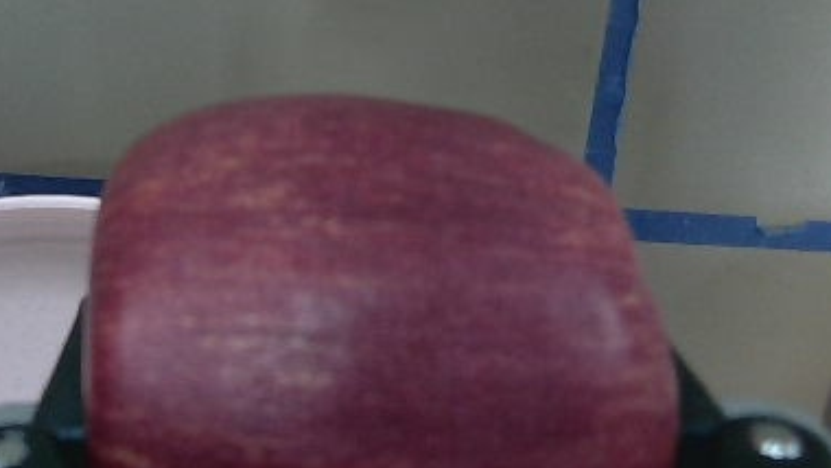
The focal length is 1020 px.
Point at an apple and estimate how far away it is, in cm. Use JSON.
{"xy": [381, 375], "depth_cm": 11.4}
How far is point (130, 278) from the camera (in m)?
0.13
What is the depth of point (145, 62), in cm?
27.8
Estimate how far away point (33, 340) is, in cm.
28.3
